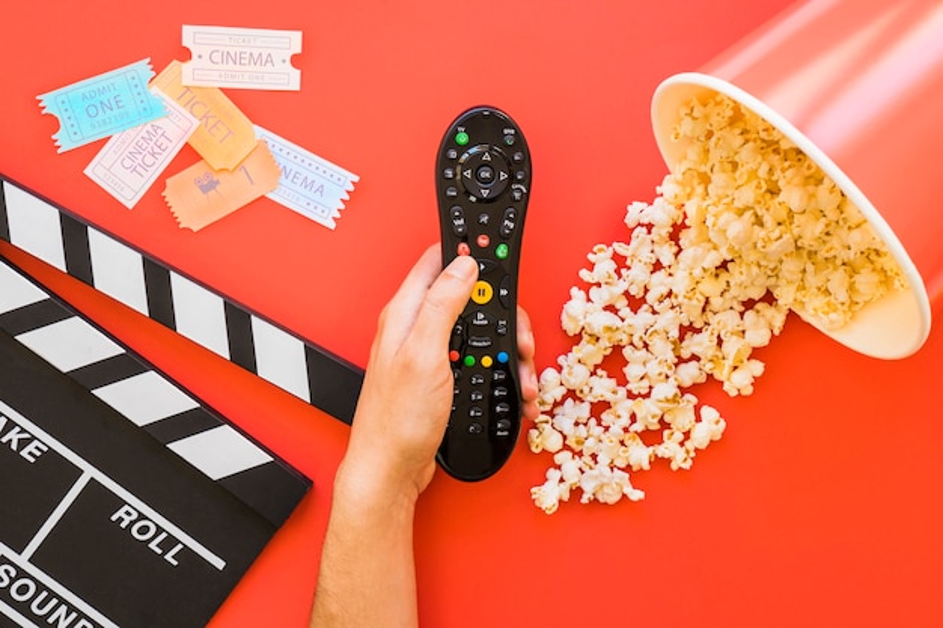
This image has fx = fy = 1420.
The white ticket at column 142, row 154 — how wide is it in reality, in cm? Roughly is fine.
3
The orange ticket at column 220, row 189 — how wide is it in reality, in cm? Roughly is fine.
3
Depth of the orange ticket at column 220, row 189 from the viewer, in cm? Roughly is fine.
80
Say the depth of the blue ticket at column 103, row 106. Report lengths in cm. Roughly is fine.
81
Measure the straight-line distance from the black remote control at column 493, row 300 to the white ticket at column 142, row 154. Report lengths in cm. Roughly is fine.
22
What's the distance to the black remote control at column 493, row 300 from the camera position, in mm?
766
